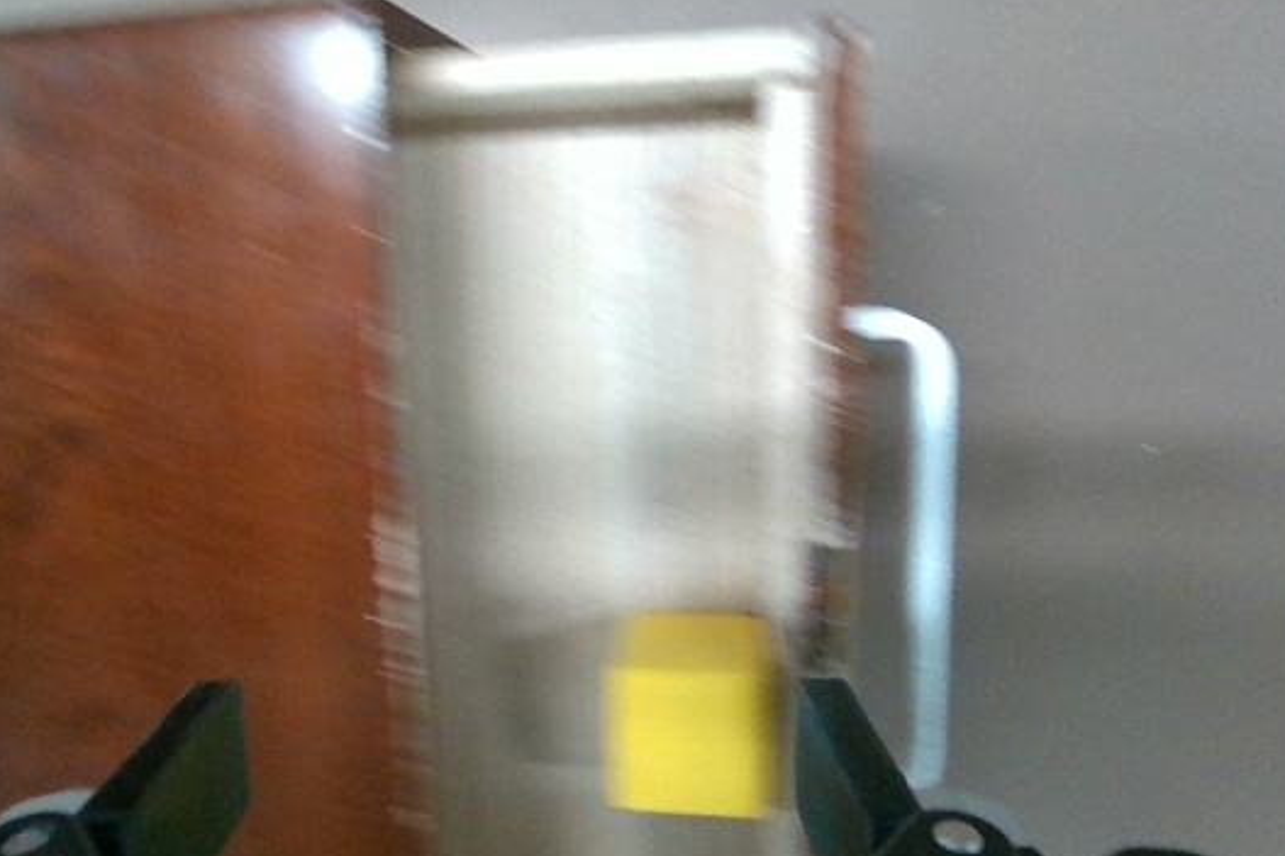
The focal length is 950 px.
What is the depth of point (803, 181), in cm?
25.1
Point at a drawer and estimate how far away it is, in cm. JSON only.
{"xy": [601, 388], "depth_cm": 30.2}
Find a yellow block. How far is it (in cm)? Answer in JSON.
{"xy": [688, 713], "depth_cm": 26.1}
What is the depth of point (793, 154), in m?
0.25
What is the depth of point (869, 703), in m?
0.46
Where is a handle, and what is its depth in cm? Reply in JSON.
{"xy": [930, 513], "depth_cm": 43.8}
